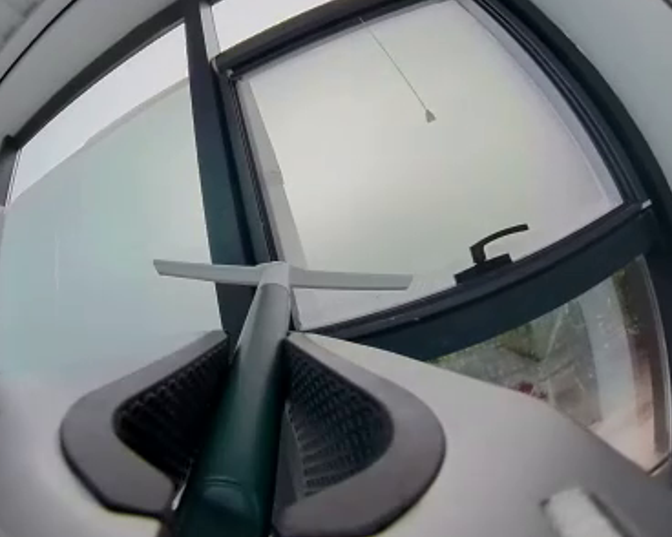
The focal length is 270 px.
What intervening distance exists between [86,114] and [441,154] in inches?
58.26

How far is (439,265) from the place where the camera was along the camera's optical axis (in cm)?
55.3

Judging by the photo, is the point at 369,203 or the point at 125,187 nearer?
the point at 369,203

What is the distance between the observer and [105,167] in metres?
0.72

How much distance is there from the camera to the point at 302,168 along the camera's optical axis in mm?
614

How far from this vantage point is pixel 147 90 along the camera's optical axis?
76.0cm

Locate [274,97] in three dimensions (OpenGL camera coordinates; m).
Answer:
(-0.151, 0.461, -0.648)

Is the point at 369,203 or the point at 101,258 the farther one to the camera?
the point at 101,258

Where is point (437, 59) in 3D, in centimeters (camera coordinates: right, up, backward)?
(29.1, 51.2, -59.2)

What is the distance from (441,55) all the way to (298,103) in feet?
1.32

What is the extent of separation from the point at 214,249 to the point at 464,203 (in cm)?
51.0

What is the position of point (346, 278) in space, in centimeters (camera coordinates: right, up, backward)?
(0.7, -0.7, -18.7)

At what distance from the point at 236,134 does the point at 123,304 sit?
0.57 metres

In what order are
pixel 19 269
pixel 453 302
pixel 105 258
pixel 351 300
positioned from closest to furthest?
1. pixel 453 302
2. pixel 351 300
3. pixel 105 258
4. pixel 19 269

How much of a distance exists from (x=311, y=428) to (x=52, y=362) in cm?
115.5

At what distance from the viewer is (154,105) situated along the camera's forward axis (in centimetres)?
71.2

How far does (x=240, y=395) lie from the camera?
9.2cm

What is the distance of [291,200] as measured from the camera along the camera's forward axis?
60.9 cm

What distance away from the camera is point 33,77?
67.7cm

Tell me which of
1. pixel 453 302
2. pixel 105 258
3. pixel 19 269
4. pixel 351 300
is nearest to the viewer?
pixel 453 302

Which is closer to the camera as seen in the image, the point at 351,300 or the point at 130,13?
the point at 351,300

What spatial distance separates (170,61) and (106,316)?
98.7 centimetres

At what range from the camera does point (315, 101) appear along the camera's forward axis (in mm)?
628
